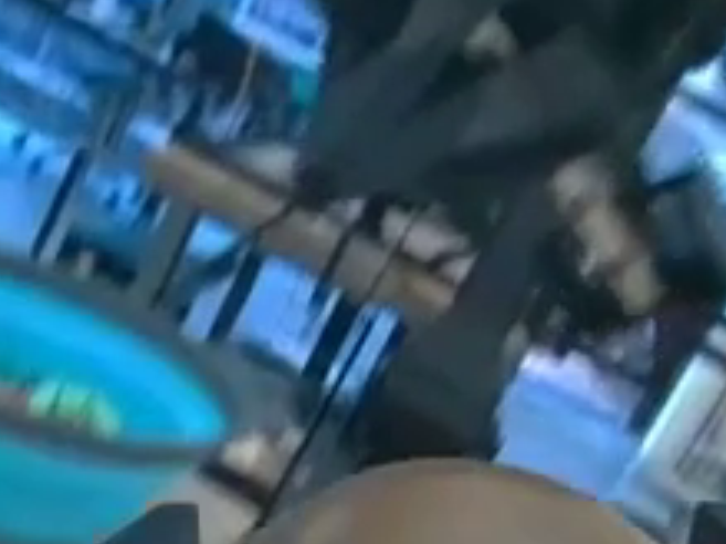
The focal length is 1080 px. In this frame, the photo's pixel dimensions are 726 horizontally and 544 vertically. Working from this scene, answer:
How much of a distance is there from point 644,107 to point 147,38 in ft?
12.786

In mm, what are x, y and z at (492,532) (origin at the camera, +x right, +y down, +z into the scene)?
(11, 21, 87)

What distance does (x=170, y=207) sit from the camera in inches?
79.21

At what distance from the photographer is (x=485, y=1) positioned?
0.253 metres

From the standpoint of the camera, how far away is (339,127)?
0.234 m

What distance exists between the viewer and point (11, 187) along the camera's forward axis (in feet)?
12.523

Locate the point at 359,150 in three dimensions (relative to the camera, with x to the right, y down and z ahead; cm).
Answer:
(-0.1, -2.5, 23.2)

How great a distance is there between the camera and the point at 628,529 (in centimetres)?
9.2

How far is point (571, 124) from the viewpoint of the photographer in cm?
25.8

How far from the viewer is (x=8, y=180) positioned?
385.3 cm

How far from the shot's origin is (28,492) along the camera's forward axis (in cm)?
42.7

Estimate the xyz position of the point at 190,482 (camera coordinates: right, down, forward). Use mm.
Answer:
(-98, 120, 604)

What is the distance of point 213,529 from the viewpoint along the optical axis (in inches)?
22.33
